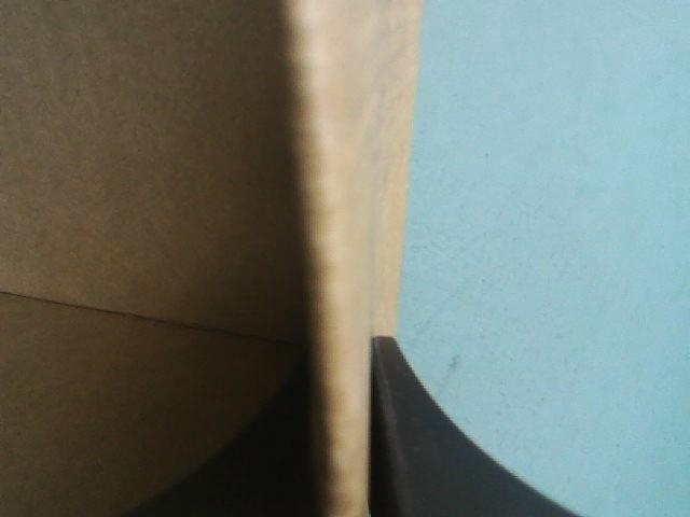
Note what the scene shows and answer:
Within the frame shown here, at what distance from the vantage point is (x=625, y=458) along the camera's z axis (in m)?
0.38

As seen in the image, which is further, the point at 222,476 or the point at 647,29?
the point at 647,29

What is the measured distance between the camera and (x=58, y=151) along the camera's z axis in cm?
18.5

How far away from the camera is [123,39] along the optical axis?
172mm

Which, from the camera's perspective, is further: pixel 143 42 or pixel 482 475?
pixel 143 42

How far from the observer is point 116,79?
17.6 centimetres

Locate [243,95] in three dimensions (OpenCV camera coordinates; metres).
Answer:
(-0.033, -0.045, 0.176)

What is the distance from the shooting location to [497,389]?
364mm

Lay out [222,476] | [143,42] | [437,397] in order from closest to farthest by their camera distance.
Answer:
[222,476], [143,42], [437,397]

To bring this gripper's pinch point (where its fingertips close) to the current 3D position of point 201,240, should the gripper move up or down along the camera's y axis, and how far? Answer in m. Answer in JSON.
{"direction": "up", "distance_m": 0.029}

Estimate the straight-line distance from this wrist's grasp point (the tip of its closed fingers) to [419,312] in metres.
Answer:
0.24

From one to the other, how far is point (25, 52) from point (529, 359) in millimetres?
338

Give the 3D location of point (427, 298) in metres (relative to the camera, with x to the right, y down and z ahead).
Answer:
(0.057, 0.045, 0.361)

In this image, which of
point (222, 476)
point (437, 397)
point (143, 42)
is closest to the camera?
point (222, 476)

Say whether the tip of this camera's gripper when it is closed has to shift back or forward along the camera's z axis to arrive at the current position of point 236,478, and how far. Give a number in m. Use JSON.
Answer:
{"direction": "back", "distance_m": 0.055}

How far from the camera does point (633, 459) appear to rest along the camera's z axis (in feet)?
1.24

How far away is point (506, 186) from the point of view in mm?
384

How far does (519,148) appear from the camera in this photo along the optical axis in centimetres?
39.0

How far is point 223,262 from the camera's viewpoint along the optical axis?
19.6cm

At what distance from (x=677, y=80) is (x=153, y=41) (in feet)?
1.37

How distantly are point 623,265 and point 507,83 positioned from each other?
160 mm

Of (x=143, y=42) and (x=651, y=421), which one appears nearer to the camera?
(x=143, y=42)

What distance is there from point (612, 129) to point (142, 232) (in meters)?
0.36

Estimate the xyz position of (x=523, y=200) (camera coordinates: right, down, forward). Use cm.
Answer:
(13.0, -2.3, 38.6)

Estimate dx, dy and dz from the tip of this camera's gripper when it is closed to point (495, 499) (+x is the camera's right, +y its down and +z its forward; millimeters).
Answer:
(16, -1, -59)

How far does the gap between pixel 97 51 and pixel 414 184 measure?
0.774ft

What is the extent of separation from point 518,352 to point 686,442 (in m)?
0.15
